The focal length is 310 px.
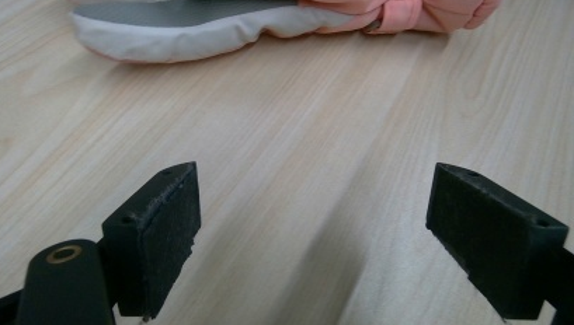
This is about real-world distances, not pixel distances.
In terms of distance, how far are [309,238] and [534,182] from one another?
0.12 metres

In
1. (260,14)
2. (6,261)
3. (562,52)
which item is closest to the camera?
(6,261)

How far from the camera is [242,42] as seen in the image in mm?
148

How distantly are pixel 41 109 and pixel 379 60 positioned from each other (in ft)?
0.55

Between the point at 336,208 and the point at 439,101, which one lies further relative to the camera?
the point at 439,101

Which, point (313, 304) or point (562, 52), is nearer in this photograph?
point (313, 304)

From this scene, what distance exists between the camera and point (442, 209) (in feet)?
0.29

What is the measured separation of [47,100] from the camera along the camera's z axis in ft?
0.44

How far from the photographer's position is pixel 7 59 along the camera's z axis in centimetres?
14.0

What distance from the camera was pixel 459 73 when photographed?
0.17 meters

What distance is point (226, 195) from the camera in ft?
0.42

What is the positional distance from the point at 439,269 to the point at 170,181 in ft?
0.37

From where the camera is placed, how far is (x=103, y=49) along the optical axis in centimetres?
12.5

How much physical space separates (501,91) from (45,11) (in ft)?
0.82

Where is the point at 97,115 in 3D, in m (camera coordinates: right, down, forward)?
(-0.084, -0.021, 0.135)

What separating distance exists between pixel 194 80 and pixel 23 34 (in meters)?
0.09

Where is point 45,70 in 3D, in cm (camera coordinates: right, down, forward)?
(-11.2, -4.3, 14.0)

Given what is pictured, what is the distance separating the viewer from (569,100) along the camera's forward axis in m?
0.18

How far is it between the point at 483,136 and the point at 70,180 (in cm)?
19.4

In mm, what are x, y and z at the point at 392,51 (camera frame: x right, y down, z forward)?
(61, -64, 174)

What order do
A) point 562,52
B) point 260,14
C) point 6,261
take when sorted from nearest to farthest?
point 6,261 → point 260,14 → point 562,52

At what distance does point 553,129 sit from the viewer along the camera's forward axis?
16.6 cm

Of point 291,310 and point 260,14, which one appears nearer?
point 291,310
